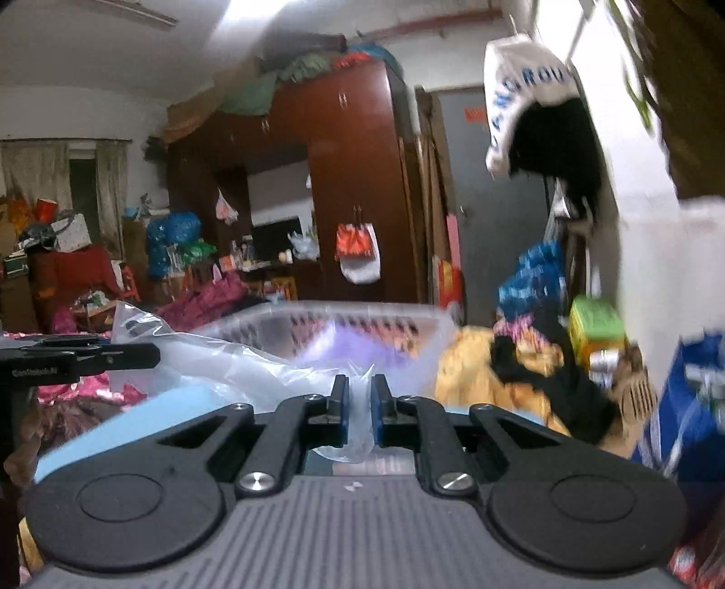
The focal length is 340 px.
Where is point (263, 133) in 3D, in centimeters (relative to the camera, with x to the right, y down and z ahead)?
(-85.4, -153.4, 268.5)

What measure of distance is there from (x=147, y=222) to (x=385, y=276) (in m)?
2.64

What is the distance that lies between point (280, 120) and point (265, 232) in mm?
1121

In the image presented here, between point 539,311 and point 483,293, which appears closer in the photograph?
point 539,311

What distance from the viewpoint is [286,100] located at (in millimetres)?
2515

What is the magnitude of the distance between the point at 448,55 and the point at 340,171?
1.56 metres

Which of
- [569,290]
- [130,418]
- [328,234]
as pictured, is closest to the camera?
[130,418]

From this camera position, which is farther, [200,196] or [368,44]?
[200,196]

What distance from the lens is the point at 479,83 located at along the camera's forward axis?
2357 millimetres

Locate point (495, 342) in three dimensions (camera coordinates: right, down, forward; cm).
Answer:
(48.9, 13.6, 112.9)

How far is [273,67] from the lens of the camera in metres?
2.54

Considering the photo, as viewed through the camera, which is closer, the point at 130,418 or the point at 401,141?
the point at 130,418

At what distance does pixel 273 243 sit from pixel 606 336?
2924mm

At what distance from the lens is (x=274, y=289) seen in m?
2.91

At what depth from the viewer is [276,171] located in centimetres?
324.5

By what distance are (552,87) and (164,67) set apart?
3828mm

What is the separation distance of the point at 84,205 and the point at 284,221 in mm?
2345

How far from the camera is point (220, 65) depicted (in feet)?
9.56

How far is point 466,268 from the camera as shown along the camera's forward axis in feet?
8.65

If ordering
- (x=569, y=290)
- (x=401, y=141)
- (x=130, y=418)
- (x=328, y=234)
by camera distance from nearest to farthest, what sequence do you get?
(x=130, y=418) → (x=569, y=290) → (x=401, y=141) → (x=328, y=234)

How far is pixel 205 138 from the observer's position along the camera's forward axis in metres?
2.94

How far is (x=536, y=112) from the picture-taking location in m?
0.97

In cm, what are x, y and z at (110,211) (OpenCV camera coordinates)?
(-280.4, -104.4, 297.0)
